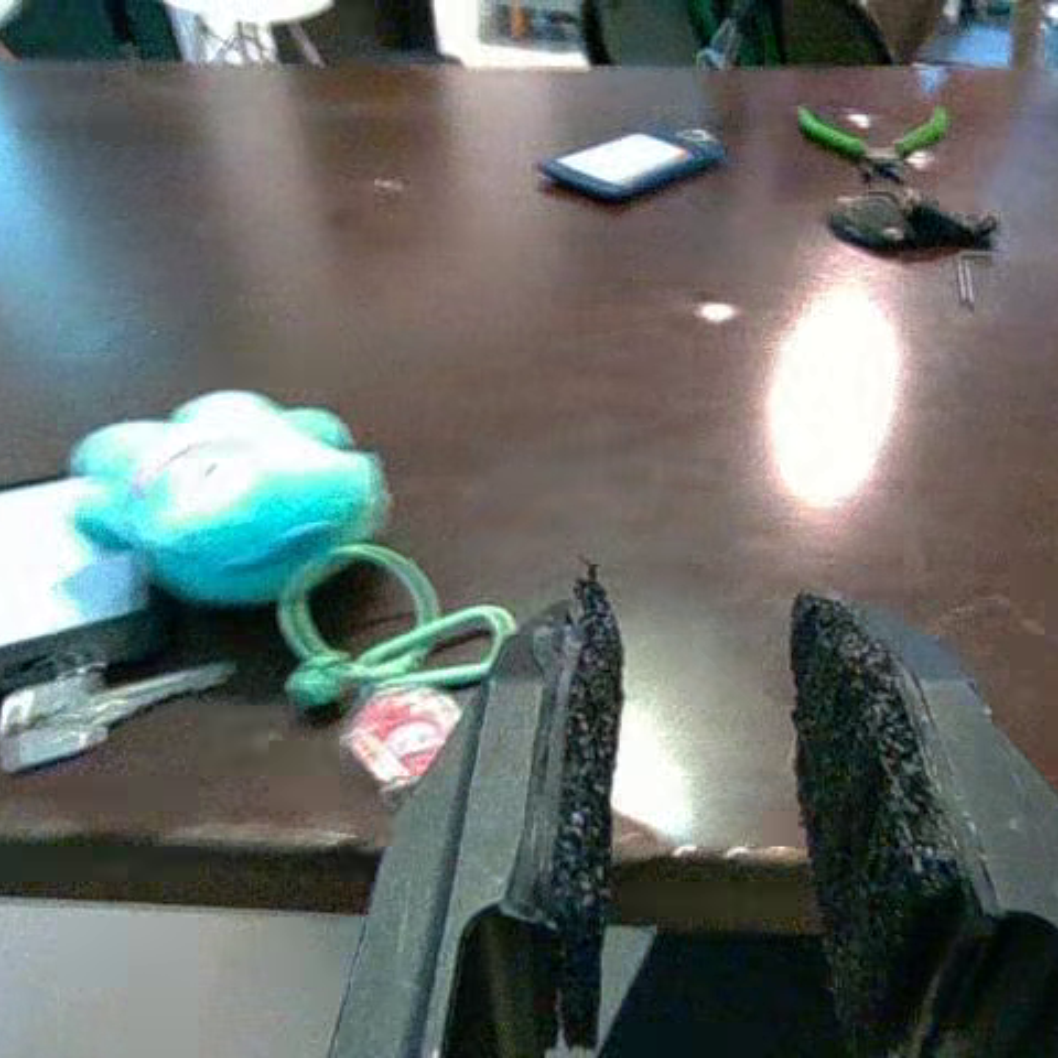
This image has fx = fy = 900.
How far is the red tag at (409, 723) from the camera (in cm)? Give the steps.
Actual size ≈ 2.5 cm
Endpoints: (362, 766), (442, 694)
Apparent size = √((442 − 362)² + (766 − 694)²) = 108 px
Depth = focal length × actual size ÷ apparent size = 900 × 2.5 ÷ 108 = 20.8 cm
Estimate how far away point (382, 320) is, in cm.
40.9
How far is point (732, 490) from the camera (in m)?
0.297
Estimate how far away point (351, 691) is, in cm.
22.1
